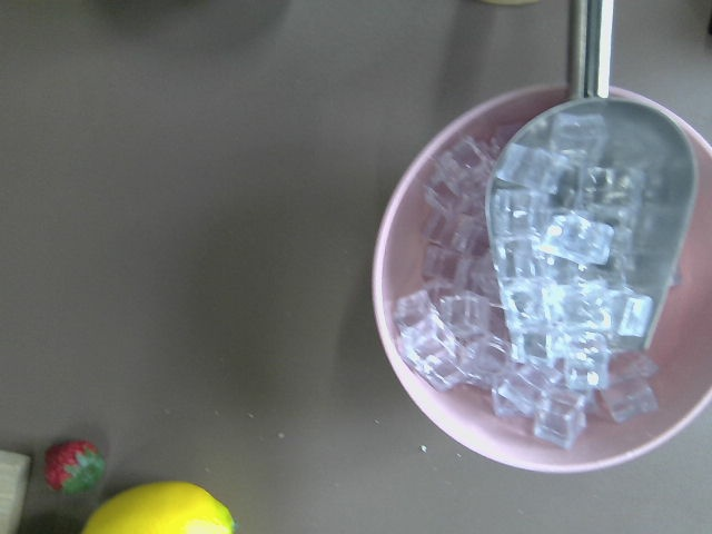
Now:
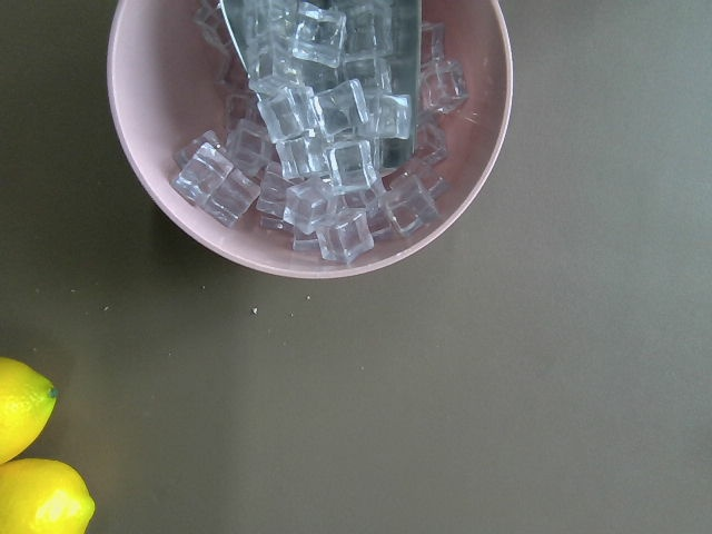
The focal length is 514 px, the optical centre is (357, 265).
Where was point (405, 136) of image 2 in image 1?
[640, 334]
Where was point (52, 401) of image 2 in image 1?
[234, 531]
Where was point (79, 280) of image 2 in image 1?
[259, 405]
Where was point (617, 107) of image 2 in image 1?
out of view
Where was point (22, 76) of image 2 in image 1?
[226, 203]
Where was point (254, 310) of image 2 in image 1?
[422, 448]
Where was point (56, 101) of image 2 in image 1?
[255, 230]
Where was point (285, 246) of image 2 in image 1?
[486, 408]
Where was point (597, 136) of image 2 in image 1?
out of view
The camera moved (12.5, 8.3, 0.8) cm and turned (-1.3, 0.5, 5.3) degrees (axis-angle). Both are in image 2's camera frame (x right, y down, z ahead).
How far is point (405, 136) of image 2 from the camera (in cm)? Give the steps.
In image 1: (640, 334)
Lens distortion: small
Without the rotation = (640, 334) rotated by (1.3, -0.5, -5.3) degrees = (638, 296)
Shift in x = 638 - 405 = 233 px
Pixels from centre = 638 - 357 = 281 px
Depth = (focal length × move right - pixels from centre × move ahead) / shift = (514 × 12.5 - 281 × 0.8) / 233 = (6425 - 224.8) / 233 = 6200.2 / 233 = 26.6 cm
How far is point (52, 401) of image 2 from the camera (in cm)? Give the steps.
In image 1: (234, 531)
Lens distortion: small
Without the rotation = (234, 531) rotated by (1.3, -0.5, -5.3) degrees = (255, 527)
Shift in x = 255 - 52 = 203 px
Pixels from centre = 255 - 357 = -102 px
Depth = (focal length × move right - pixels from centre × move ahead) / shift = (514 × 12.5 - (-102) × 0.8) / 203 = (6425 - (-81.6)) / 203 = 6506.6 / 203 = 32.1 cm
